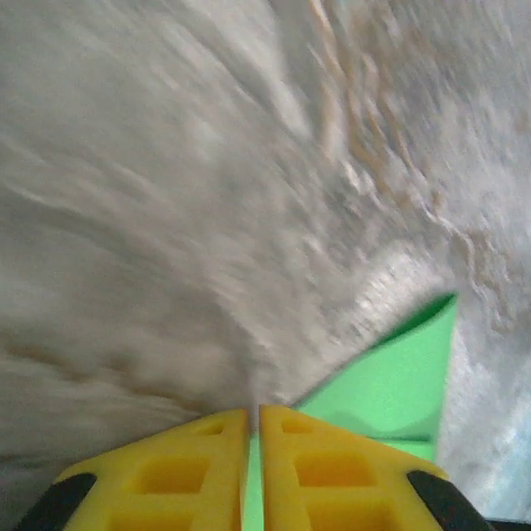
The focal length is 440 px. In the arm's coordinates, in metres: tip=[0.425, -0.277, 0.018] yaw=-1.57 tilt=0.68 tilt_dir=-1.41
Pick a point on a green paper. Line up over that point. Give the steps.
Green paper: pixel (385, 397)
Where the gripper would land: (245, 426)
Error right in the picture ~ 0.052 m
Error up in the picture ~ -0.016 m, ignoring height (the point only appears above the landing spot because of the viewpoint)
Picture right, in the arm's axes = (cos(yaw), sin(yaw)) = (cos(-1.57), sin(-1.57)) = (0.001, -1.000)
Picture up, in the arm's axes = (-sin(yaw), cos(yaw)) = (1.000, 0.001)
Move = error right * picture right + error up * picture up = 0.052 * (0.001, -1.000) + (-0.016) * (1.000, 0.001) = (-0.016, -0.052) m
Goal = tip + move = (0.425, -0.277) + (-0.016, -0.052) = (0.409, -0.329) m
Length of the move = sqrt((-0.016)**2 + (-0.052)**2) = 0.054 m
Lined up already (within 0.02 m)? 0.054 >= 0.02, so no
